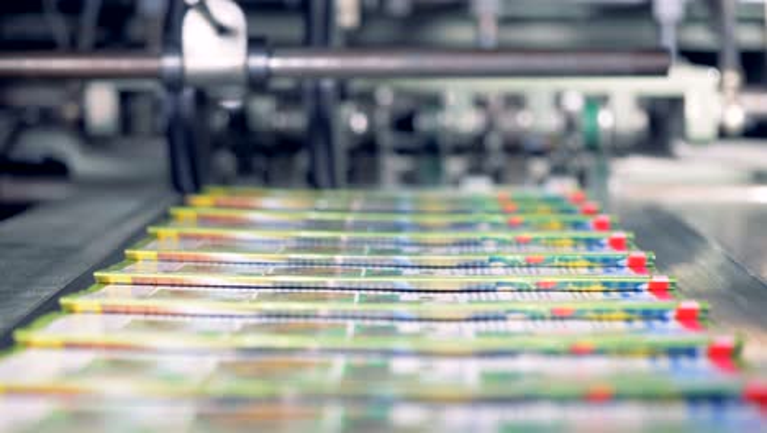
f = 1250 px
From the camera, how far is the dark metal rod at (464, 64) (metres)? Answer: Roughly 0.91 metres
